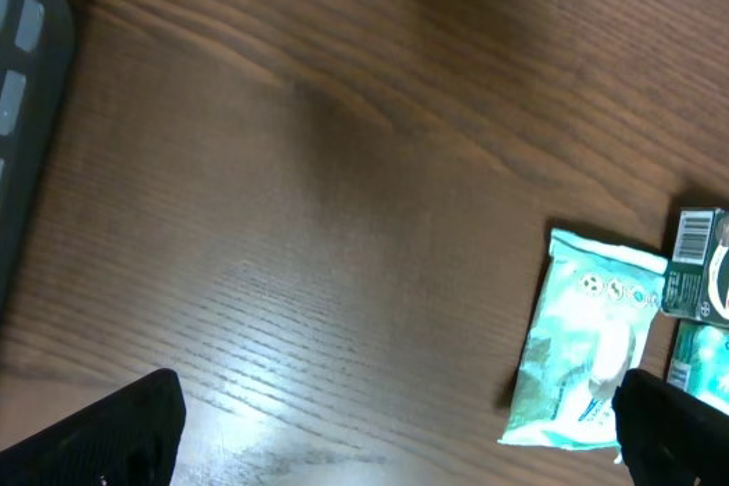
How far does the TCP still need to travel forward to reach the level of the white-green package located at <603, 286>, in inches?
~5 inches.
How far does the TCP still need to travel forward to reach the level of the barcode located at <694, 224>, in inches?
~6 inches.
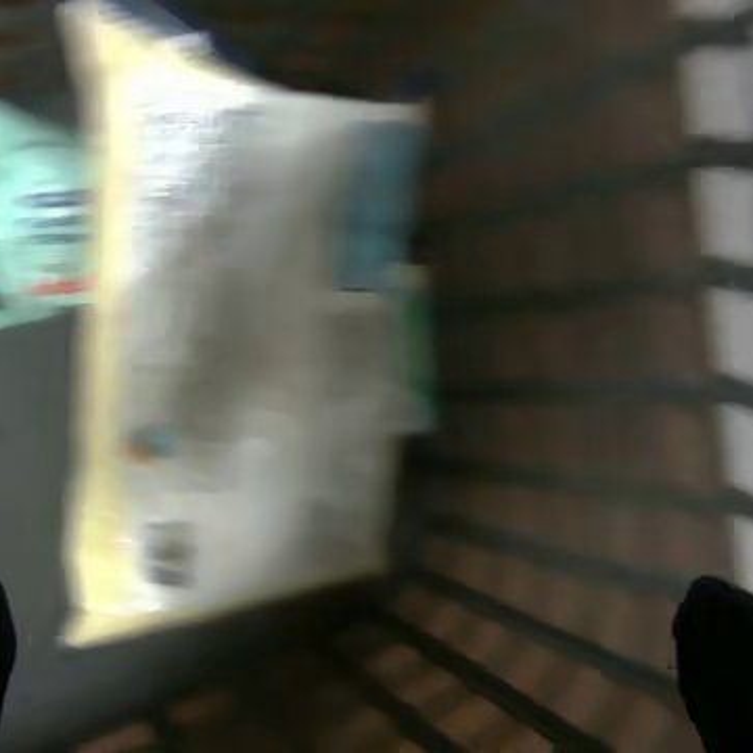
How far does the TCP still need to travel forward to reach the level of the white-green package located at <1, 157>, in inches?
~6 inches.
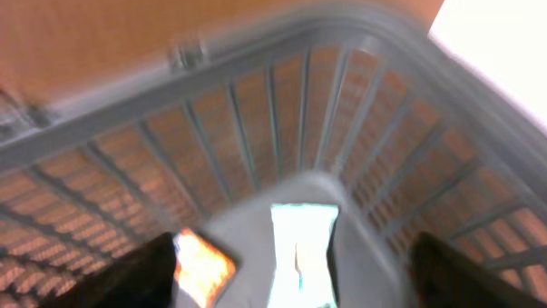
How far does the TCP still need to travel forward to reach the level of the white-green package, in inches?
~9 inches.
